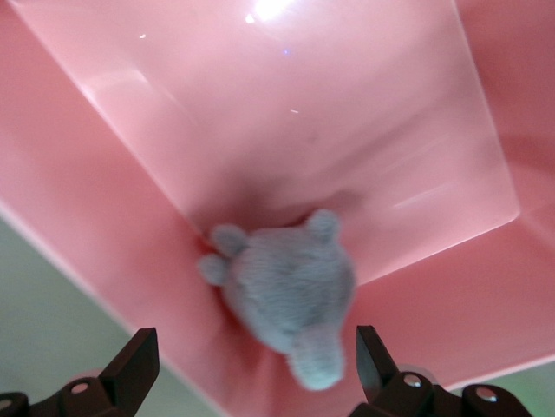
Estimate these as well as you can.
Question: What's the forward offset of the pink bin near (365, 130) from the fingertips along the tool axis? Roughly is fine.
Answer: Approximately 7 cm.

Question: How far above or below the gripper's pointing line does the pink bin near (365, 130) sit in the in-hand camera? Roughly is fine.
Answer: Around 10 cm up, I think.

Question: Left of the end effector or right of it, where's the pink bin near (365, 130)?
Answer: Right, no doubt.

